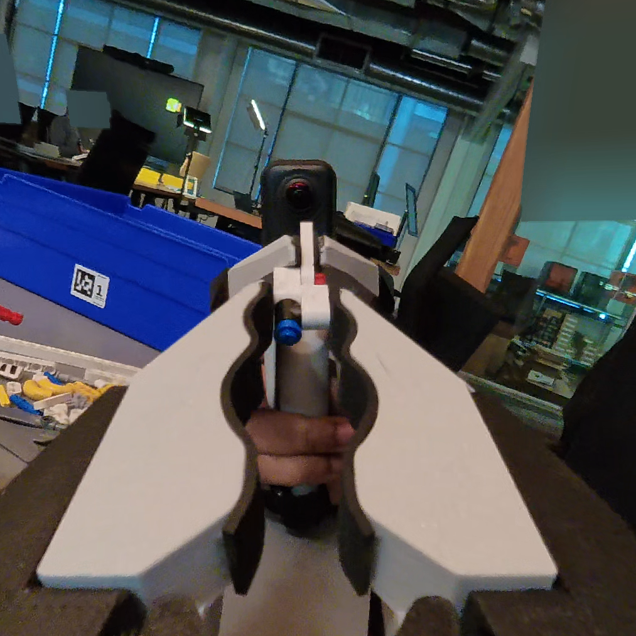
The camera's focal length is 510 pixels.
Can you tell how far the point at (473, 260) is from the camera?
Answer:
2837 mm
Can you tell how far the point at (356, 214) is from the camera?
Answer:
2769 mm
Can you tell how far the point at (250, 424) is from the camera?
Answer:
242 mm
Can you tell how far the point at (90, 193) is from the camera?
Answer:
607 mm
